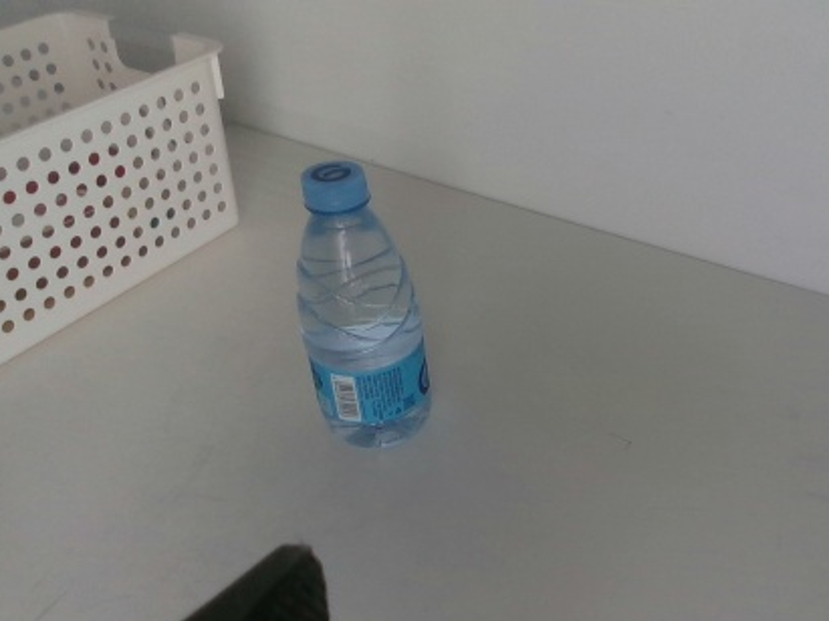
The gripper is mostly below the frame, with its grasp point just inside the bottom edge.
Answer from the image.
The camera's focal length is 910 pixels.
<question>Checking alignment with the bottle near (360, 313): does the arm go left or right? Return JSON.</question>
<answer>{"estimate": "left"}</answer>
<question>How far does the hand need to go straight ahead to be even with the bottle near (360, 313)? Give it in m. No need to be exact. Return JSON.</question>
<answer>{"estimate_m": 0.36}</answer>
